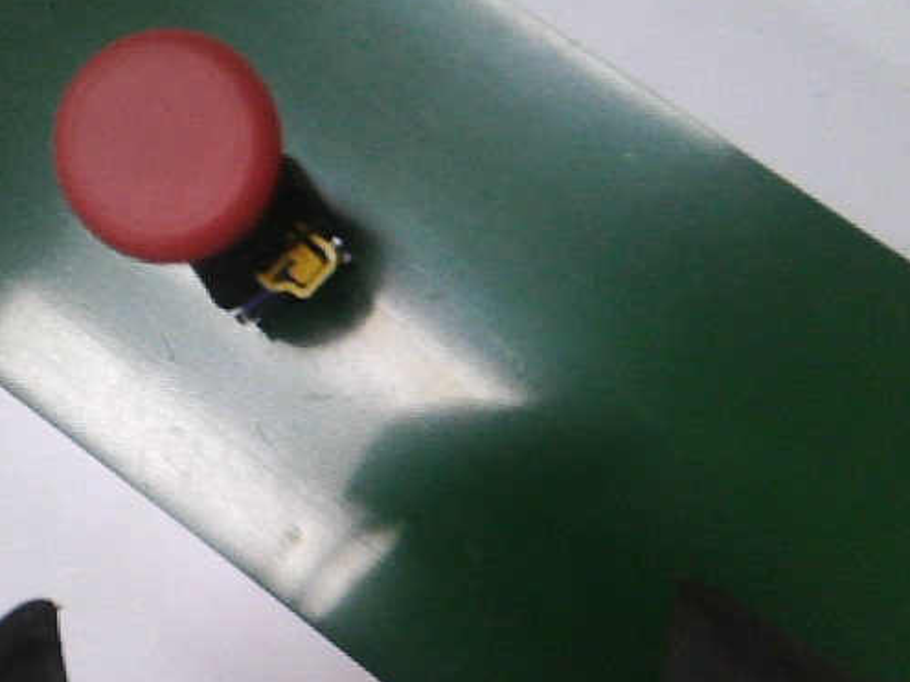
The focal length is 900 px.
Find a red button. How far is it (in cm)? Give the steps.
Location: (168, 124)
Edges: (56, 145), (280, 145)
Apparent span = 280 - 56 = 224 px
Physical span ≈ 3.6 cm
Distance = focal length * physical span / apparent span = 900 * 3.6 / 224 = 14.5 cm
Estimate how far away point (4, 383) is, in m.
0.224
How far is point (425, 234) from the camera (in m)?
0.215
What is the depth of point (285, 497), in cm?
21.7
